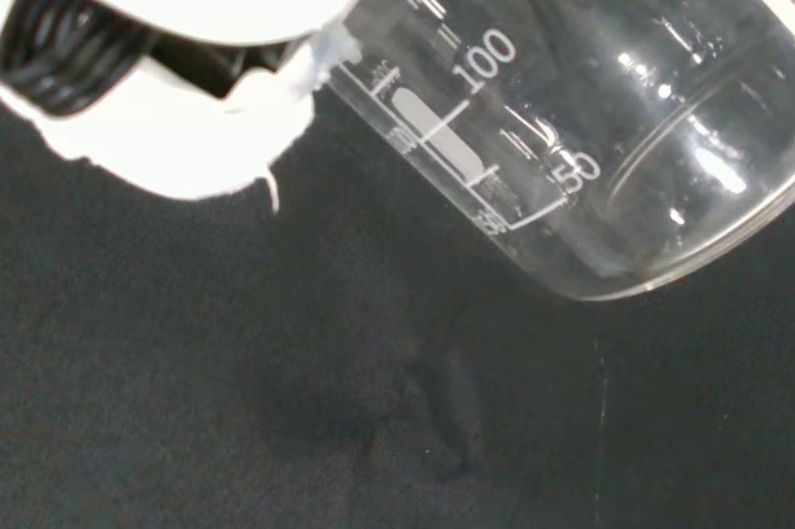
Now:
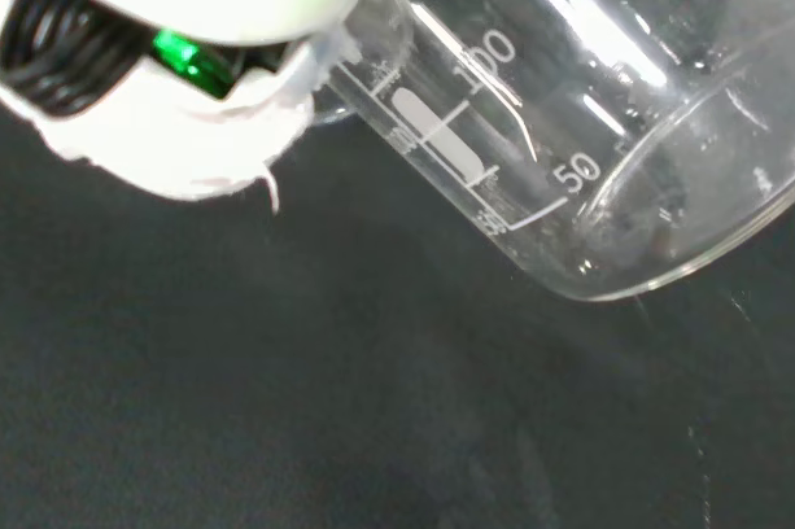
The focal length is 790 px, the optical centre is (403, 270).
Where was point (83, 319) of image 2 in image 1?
[0, 256]
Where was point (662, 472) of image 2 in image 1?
[567, 378]
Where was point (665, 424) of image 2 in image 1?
[573, 337]
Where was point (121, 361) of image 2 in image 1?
[49, 298]
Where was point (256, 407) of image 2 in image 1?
[198, 340]
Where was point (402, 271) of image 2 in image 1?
[340, 200]
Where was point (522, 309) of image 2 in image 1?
[454, 236]
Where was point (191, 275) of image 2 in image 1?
[117, 206]
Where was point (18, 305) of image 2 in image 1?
out of view
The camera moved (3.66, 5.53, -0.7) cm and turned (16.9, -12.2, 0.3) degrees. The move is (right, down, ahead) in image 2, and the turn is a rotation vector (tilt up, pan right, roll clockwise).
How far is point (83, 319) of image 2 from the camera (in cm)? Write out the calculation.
In image 1: (0, 256)
Lens distortion: small
Without the rotation = (0, 256) rotated by (-16.9, 12.2, -0.3) degrees = (184, 489)
Shift in y = 489 − 319 = 170 px
Pixels from centre = 489 − 270 = 219 px
Depth = (focal length × move down − pixels from centre × move ahead) / shift = (790 × 5.53 − 219 × (-0.7)) / 170 = (4368.7 − (-153.3)) / 170 = 4522 / 170 = 26.6 cm
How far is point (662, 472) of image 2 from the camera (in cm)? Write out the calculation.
In image 1: (567, 378)
Lens distortion: small
Without the rotation = (567, 378) rotated by (-16.9, 12.2, -0.3) degrees = (782, 651)
Shift in y = 651 − 472 = 179 px
Pixels from centre = 651 − 270 = 381 px
Depth = (focal length × move down − pixels from centre × move ahead) / shift = (790 × 5.53 − 381 × (-0.7)) / 179 = (4368.7 − (-266.7)) / 179 = 4635.4 / 179 = 25.9 cm
